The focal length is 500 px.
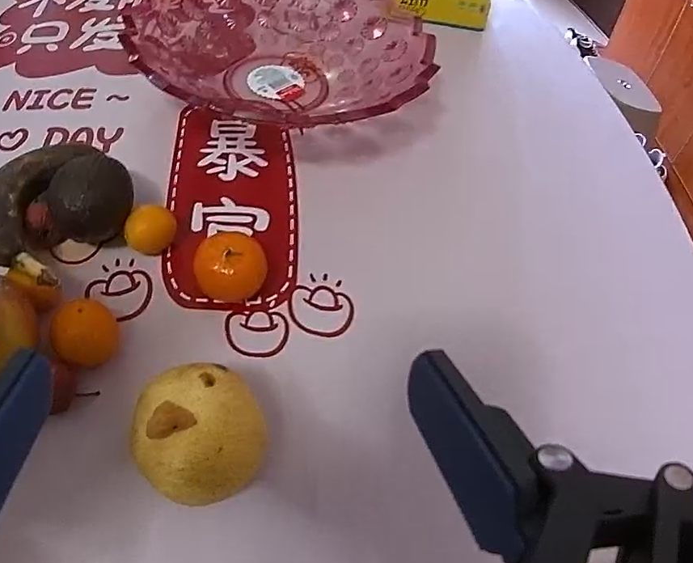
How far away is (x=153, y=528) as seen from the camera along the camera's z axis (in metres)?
0.229

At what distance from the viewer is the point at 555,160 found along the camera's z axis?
45.9cm

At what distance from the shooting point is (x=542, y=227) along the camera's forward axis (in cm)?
40.4

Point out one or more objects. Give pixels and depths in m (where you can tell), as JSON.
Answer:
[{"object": "yellow pear", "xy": [197, 433], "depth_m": 0.209}, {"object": "empty pink glass fruit bowl", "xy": [285, 40]}, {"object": "blackened banana", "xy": [2, 212], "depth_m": 0.252}, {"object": "dark avocado", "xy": [90, 198], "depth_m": 0.269}]

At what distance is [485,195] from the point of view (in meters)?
0.409

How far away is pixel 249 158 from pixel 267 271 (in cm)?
12.2

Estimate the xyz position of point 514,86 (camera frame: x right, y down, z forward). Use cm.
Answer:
(20.5, -21.4, 52.0)

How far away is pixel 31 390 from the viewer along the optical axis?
9.4 centimetres

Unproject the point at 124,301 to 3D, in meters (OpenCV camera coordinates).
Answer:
(-0.140, 0.015, 0.293)

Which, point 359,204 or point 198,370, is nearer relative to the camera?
point 198,370

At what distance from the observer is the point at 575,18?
8.304 feet

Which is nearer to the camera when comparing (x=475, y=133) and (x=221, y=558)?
(x=221, y=558)

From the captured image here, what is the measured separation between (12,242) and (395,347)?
0.250m

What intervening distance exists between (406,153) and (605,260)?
0.675 feet

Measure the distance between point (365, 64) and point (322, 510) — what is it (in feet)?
1.248

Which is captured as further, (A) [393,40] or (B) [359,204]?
(A) [393,40]

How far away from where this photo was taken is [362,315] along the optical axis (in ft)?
1.070

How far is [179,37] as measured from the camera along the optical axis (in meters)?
0.403
